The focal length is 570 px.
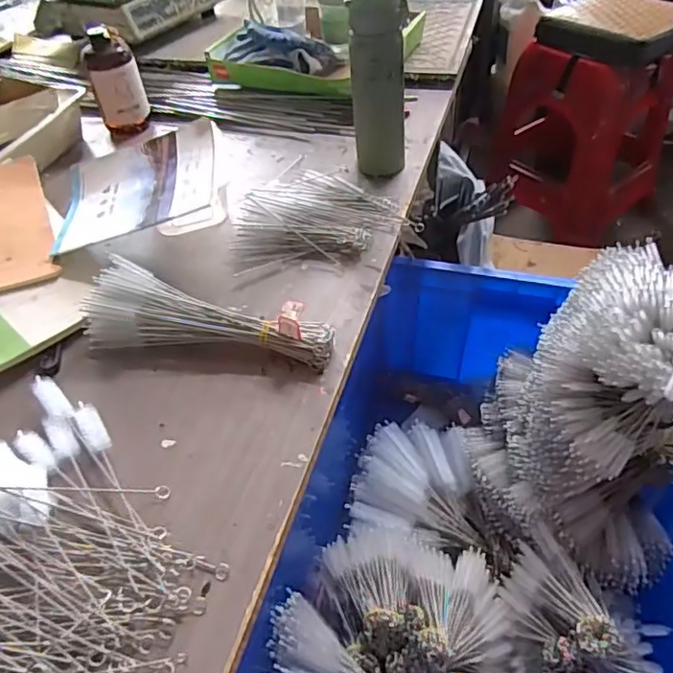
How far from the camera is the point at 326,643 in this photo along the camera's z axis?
54.3 centimetres

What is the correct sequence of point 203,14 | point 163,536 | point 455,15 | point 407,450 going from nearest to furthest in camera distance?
point 163,536
point 407,450
point 455,15
point 203,14

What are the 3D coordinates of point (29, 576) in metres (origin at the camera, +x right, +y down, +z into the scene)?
(-0.205, 0.159, 0.396)

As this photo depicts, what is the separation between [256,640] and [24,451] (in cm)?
26.1

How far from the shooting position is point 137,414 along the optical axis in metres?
0.507

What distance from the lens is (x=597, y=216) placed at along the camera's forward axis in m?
1.496

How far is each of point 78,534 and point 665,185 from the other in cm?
193.0

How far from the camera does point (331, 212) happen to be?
2.220 ft

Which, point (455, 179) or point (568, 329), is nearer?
point (568, 329)

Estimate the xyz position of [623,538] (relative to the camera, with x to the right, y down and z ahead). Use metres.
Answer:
(0.300, 0.208, 0.619)

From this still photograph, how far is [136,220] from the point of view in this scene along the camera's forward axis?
61.2 centimetres

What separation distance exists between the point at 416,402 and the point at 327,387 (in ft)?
1.507

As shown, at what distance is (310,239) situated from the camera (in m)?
0.635

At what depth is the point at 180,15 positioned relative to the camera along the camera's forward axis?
1082 millimetres

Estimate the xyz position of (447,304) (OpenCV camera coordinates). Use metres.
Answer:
(0.166, -0.050, 0.858)

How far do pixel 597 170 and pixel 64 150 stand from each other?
4.085 feet

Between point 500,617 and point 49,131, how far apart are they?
0.823 m

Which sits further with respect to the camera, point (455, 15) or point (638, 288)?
point (455, 15)

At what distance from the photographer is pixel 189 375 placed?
539 millimetres

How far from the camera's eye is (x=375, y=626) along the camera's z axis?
0.580 meters

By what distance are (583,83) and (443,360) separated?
34.57 inches

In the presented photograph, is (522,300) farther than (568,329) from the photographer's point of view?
Yes

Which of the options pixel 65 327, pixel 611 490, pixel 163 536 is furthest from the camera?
pixel 611 490
